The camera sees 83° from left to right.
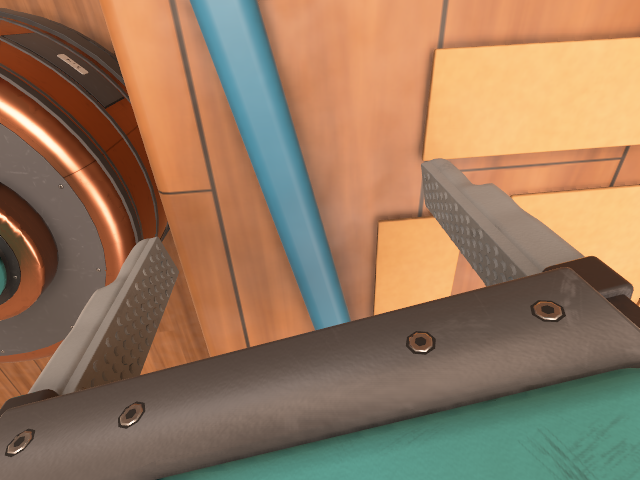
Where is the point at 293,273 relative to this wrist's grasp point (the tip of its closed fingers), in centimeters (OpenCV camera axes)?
(-0.4, 2.7, 5.1)

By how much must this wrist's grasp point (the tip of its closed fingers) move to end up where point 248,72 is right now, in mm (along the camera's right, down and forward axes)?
(-17, -57, -12)

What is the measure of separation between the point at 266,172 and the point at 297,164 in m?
0.015

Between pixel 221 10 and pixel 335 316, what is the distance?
0.525 ft

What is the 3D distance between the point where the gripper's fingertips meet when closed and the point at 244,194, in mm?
47

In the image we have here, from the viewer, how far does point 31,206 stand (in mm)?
530

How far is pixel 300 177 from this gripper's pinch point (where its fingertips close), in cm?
2.5

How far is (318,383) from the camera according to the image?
57 mm

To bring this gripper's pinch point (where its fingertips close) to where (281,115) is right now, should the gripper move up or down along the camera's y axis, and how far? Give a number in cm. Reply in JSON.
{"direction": "up", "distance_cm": 4.4}

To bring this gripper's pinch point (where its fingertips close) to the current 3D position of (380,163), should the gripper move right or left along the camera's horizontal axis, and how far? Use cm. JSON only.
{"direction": "right", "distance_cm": 4.2}

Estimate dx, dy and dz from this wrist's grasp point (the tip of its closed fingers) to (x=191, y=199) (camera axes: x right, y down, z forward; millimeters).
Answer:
(-55, -12, 33)

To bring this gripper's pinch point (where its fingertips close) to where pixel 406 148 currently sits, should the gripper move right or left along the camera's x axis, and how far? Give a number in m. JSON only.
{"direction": "right", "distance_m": 0.055}

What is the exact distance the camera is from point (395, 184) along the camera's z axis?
0.191 m

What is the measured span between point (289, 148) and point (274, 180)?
1.6cm

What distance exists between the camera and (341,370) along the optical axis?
5.8cm

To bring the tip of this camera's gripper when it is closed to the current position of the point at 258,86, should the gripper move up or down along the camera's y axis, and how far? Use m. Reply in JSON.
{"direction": "up", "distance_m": 0.053}

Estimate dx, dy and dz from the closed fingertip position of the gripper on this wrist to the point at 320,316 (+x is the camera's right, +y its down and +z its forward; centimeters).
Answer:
(1.1, 5.4, 6.1)

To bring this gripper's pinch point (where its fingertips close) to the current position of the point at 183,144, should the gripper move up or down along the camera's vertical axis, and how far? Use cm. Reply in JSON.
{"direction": "up", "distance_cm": 3.7}

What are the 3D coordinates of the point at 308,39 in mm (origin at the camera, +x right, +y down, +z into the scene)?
(-5, -84, 152)

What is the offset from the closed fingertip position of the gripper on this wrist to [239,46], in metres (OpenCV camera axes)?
(-0.019, -0.064, -0.017)
